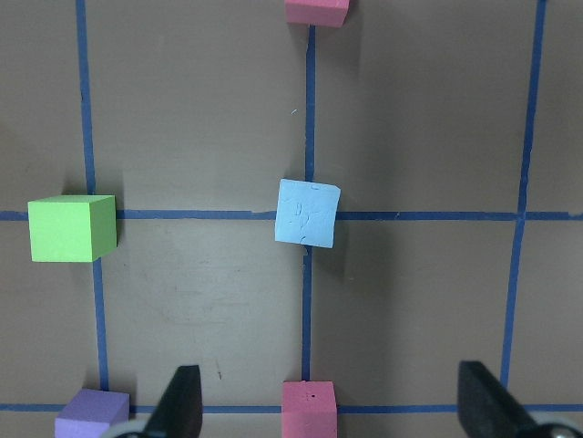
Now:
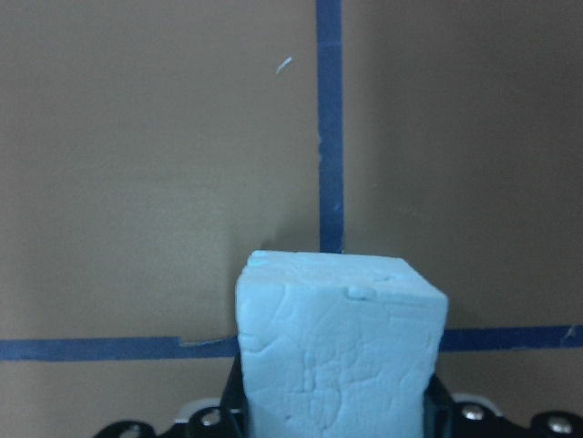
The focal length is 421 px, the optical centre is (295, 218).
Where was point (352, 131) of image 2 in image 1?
[325, 127]
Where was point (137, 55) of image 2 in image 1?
[225, 88]
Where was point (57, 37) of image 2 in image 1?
[187, 78]
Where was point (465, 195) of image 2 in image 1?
[376, 158]
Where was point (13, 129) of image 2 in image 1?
[165, 121]
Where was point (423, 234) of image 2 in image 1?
[356, 176]
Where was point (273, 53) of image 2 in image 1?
[289, 89]
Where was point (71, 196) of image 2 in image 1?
[192, 154]
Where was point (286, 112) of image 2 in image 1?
[294, 117]
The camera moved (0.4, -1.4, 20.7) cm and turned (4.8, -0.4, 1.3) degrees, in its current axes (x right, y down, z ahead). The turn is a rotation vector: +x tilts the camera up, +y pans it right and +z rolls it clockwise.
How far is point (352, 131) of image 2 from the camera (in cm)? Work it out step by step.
Match in image 1: (325, 127)
Lens distortion: small
With the camera's turn undone = (325, 127) rotated by (-4.8, 0.4, -1.3) degrees = (326, 163)
Parallax in y = 163 - 131 = 32 px
Pixels from centre = 163 - 218 = -55 px
Depth = (focal length · move down - pixels from centre · move ahead) / parallax = (421 · (-1.4) - (-55) · 20.7) / 32 = (-589.4 - (-1138.5)) / 32 = 549.1 / 32 = 17.2 cm
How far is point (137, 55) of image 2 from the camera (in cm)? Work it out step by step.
Match in image 1: (225, 88)
Lens distortion: small
With the camera's turn undone = (225, 88) rotated by (-4.8, 0.4, -1.3) degrees = (227, 127)
Parallax in x = 227 - 137 = 90 px
Pixels from centre = 227 - 295 = -68 px
Depth = (focal length · move right - pixels from centre · move ahead) / parallax = (421 · 0.4 - (-68) · 20.7) / 90 = (168.4 - (-1407.6)) / 90 = 1576 / 90 = 17.5 cm
